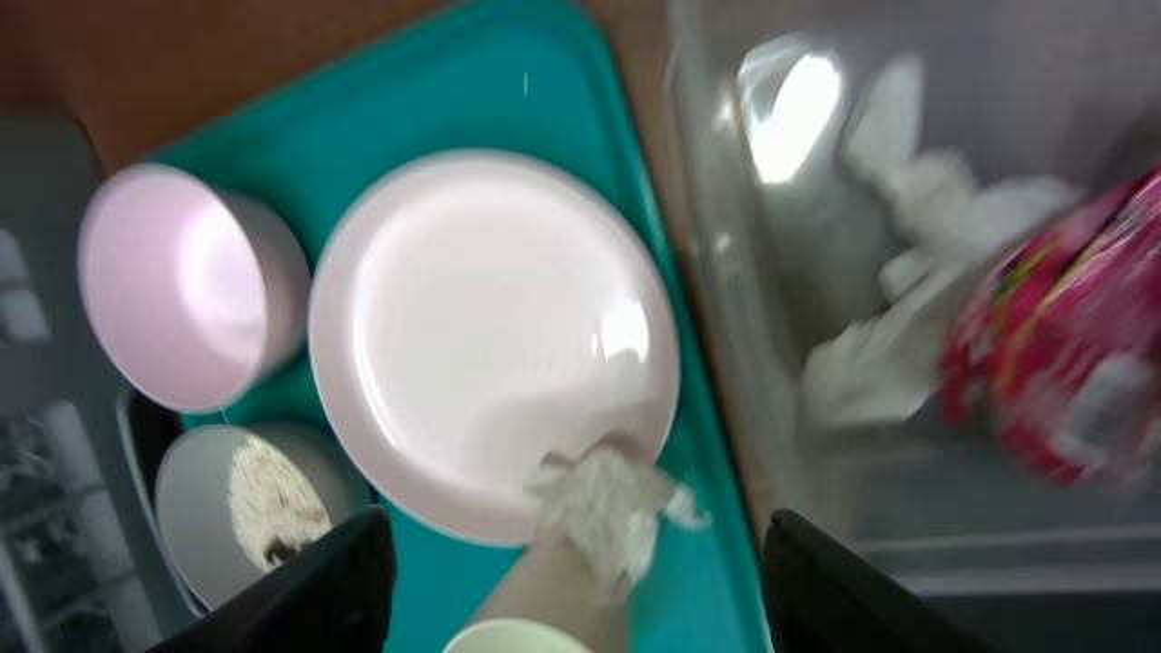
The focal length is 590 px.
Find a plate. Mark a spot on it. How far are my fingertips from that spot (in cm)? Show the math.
Where the fingertips would meet: pixel (574, 540), depth ≈ 9.5 cm
Plate: pixel (494, 332), depth ≈ 29.0 cm
Forward = object depth - fingertip depth = 29.0 - 9.5 = 19.5 cm
Right of the fingertips ≈ -3.9 cm
Down from the fingertips ≈ -3.1 cm
Total distance = √(forward² + right² + down²) = √(19.5² + (-3.9)² + (-3.1)²) = 20.1 cm
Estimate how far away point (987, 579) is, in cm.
22.8
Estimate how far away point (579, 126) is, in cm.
26.0
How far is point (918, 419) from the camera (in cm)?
23.2
